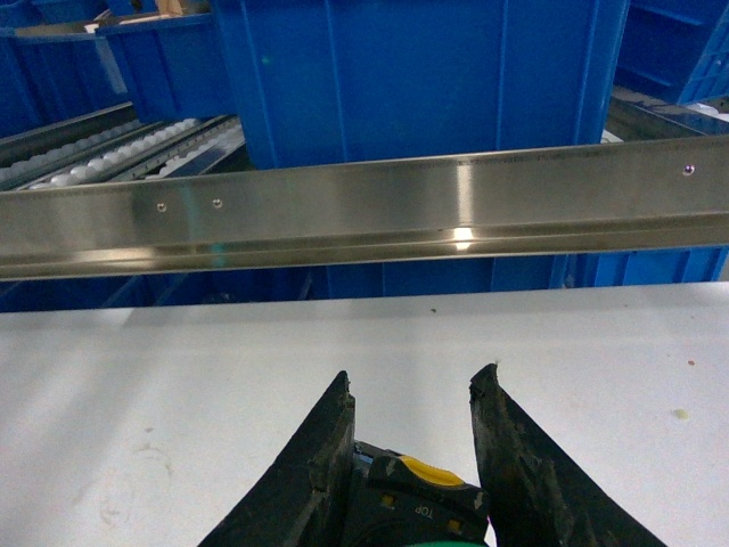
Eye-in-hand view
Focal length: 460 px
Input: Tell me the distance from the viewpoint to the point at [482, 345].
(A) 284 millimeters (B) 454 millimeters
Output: B
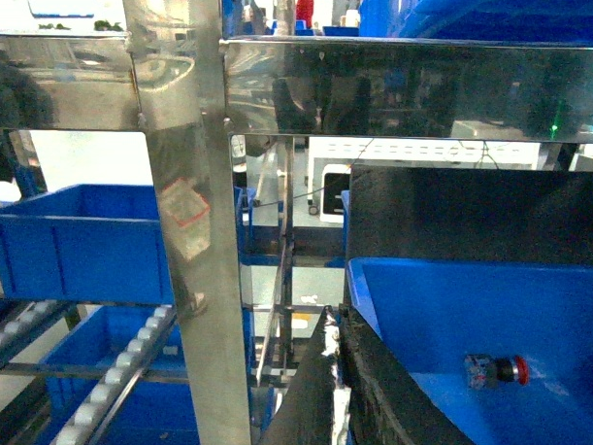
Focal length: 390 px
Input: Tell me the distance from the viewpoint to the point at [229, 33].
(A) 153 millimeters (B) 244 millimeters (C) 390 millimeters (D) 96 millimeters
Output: A
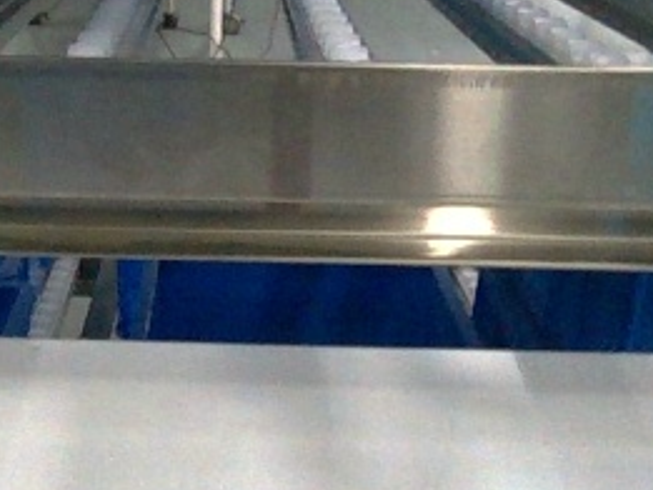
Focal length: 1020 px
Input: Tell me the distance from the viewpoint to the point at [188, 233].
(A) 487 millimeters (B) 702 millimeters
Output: A
